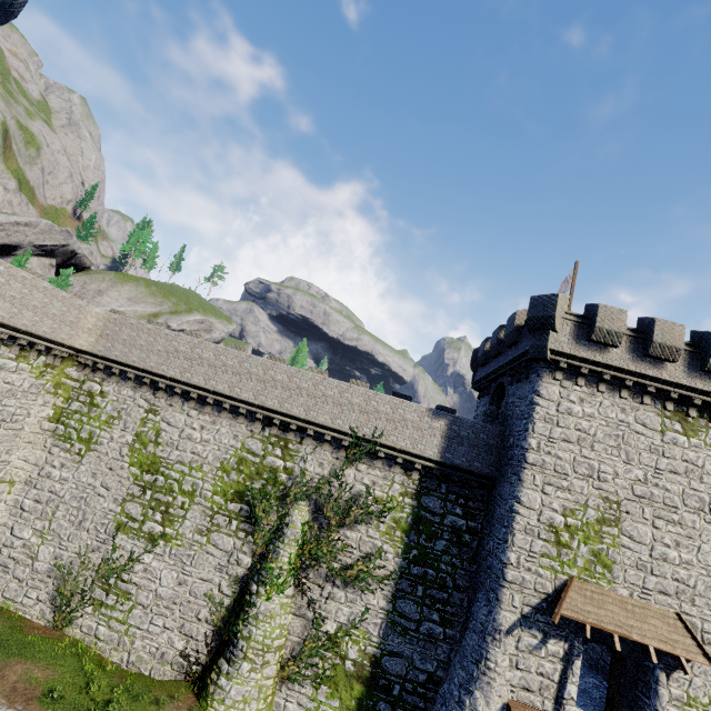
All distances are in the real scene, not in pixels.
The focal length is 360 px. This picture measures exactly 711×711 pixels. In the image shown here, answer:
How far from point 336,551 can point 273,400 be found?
834 cm

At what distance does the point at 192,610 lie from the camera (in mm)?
17703

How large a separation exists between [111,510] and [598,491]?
24075mm

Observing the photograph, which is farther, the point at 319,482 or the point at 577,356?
the point at 319,482

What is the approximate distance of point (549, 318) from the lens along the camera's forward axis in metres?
16.9

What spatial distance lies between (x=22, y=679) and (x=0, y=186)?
254 feet

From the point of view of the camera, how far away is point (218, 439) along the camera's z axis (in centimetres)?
1975

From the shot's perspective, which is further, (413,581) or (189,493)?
(189,493)

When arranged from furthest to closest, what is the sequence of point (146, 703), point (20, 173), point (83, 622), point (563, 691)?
1. point (20, 173)
2. point (83, 622)
3. point (146, 703)
4. point (563, 691)

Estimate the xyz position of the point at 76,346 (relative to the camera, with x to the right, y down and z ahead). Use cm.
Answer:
(-1604, -54, 2041)

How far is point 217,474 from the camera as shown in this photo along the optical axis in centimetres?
1928

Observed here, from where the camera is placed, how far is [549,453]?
16.1m

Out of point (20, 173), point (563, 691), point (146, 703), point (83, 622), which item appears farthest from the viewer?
point (20, 173)

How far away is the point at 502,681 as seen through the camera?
13977mm

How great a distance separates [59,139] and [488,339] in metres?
103

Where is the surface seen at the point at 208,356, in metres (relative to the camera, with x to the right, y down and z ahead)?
(-8.46, 0.03, 20.44)

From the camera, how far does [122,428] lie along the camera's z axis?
65.9ft

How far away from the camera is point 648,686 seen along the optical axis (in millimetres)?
14055

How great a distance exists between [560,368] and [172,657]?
23251mm

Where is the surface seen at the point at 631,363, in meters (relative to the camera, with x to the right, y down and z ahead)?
(12.84, 0.39, 16.53)

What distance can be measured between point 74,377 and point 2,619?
1200cm

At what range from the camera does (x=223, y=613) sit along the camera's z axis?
1752cm

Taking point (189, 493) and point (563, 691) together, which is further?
point (189, 493)
